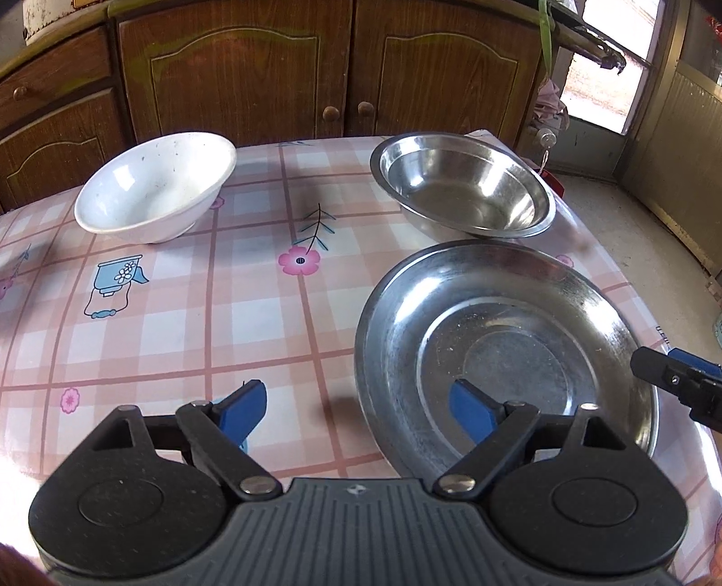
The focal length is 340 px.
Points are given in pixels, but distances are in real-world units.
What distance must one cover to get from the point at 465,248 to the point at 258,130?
43.8 centimetres

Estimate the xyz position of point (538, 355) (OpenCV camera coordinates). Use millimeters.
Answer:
(126, 34, 210)

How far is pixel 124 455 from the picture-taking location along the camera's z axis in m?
0.06

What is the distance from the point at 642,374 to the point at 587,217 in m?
1.41

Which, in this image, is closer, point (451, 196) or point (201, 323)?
point (201, 323)

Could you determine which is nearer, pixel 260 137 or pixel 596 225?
pixel 260 137

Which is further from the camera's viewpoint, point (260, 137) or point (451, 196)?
point (260, 137)

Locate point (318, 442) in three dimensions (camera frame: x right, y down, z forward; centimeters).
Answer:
(-2.1, 7.2, 16.8)

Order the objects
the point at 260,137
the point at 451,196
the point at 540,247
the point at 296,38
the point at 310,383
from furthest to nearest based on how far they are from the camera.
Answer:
the point at 260,137 → the point at 296,38 → the point at 451,196 → the point at 540,247 → the point at 310,383

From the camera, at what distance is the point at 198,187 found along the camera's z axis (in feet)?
0.91

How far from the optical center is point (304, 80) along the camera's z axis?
444 millimetres

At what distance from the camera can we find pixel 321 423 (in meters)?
0.17

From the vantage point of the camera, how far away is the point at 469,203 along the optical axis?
30.7cm

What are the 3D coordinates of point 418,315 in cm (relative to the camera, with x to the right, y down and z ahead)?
(3.9, 0.5, 21.5)

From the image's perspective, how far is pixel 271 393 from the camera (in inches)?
7.24

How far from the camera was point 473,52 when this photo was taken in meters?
0.44

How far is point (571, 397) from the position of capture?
0.19 metres

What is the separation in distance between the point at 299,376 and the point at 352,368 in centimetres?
3.2

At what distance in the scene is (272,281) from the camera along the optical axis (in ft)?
0.78

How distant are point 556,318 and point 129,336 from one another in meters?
0.31

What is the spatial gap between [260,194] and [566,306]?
28.8cm

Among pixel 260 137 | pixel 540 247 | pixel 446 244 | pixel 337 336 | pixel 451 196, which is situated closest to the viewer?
pixel 337 336

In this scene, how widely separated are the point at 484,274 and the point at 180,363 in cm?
21.7
